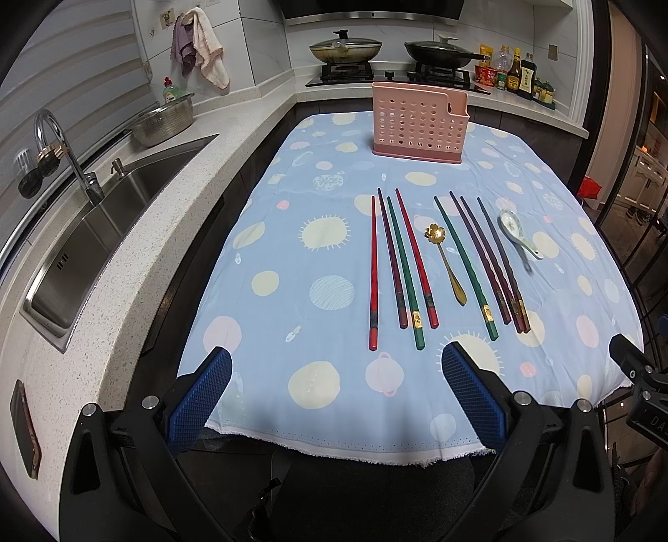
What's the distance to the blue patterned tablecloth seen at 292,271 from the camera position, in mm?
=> About 299 mm.
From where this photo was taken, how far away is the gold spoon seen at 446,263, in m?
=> About 0.289 m.
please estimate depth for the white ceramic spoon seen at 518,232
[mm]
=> About 306 mm.
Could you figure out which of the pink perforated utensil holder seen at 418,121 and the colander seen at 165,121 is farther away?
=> The colander.
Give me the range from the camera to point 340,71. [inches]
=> About 34.9 in.
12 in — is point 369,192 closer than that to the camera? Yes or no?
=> No.
